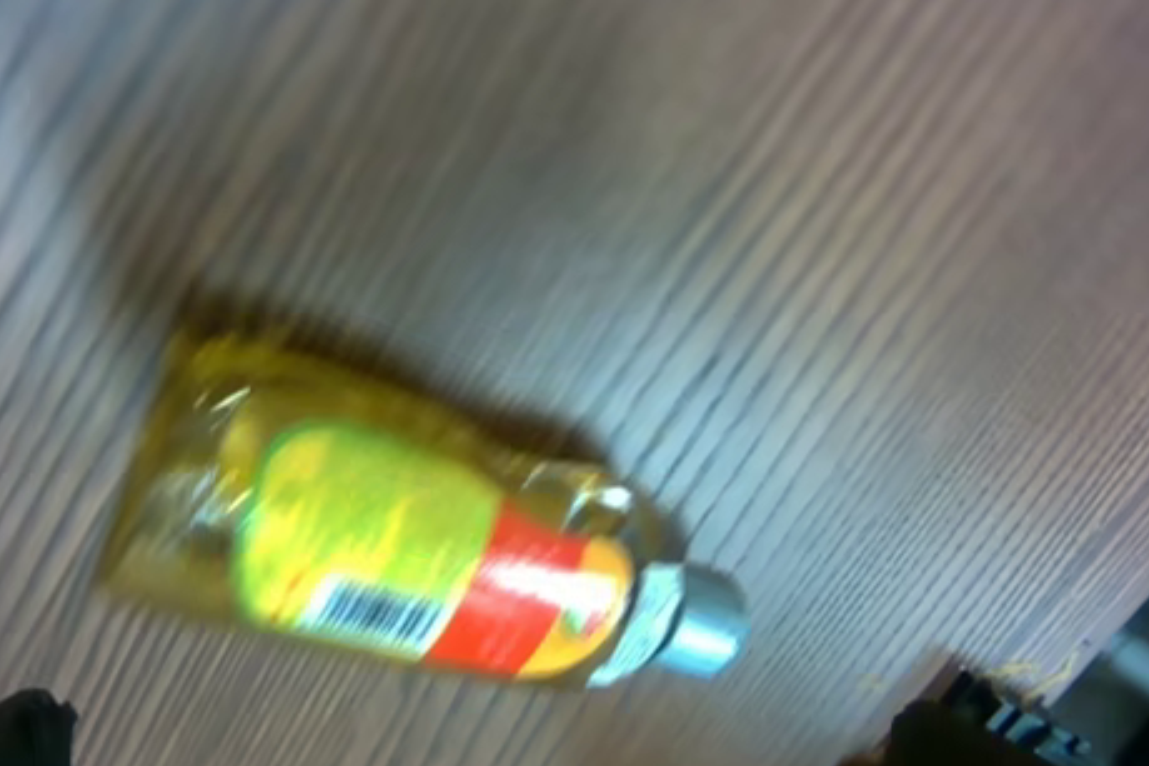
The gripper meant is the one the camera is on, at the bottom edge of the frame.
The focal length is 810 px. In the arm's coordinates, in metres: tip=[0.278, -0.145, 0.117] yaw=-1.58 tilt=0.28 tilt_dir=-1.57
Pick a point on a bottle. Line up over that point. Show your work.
Bottle: at (336, 521)
Going straight down, the gripper lands at: (386, 426)
Error right in the image ~ -0.013 m
Error up in the image ~ -0.014 m
Image right, in the arm's axes = (cos(yaw), sin(yaw)) = (cos(-1.58), sin(-1.58)) = (-0.009, -1.000)
Image up, in the arm's axes = (-sin(yaw), cos(yaw)) = (1.000, -0.009)
Move = error right * image right + error up * image up = -0.013 * (-0.009, -1.000) + (-0.014) * (1.000, -0.009) = (-0.014, 0.013) m
Target = tip + move = (0.278, -0.145) + (-0.014, 0.013) = (0.264, -0.132) m
Length of the move = sqrt((-0.014)**2 + 0.013**2) = 0.019 m
Lined up before moving (within 0.02 m)? 0.019 < 0.02, so yes
